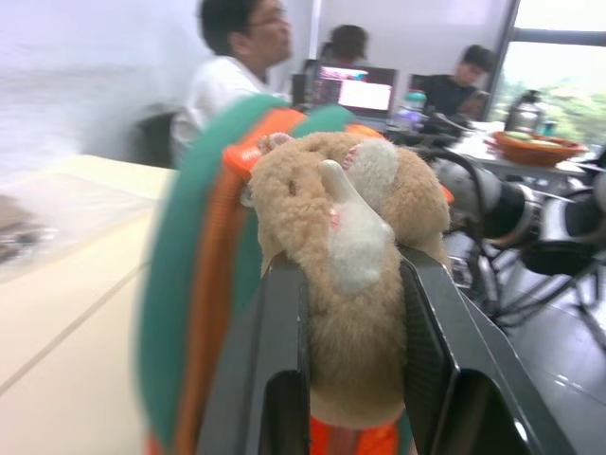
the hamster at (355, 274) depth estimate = 0.07 meters
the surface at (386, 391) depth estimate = 0.07 meters
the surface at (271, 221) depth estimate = 0.09 meters
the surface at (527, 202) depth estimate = 0.35 meters
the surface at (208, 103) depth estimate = 0.97 meters
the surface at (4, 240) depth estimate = 0.48 meters
